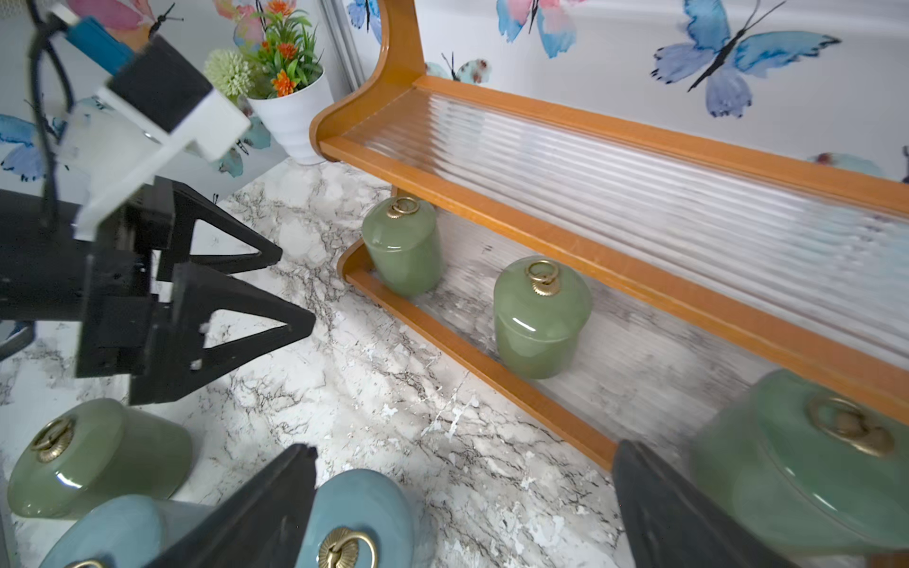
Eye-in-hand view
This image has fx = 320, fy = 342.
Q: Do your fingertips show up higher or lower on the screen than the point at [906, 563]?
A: Higher.
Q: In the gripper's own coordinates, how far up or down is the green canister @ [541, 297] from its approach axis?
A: Down by 2.5cm.
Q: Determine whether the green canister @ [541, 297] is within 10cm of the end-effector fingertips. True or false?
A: False.
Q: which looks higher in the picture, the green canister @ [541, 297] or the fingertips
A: The green canister @ [541, 297].
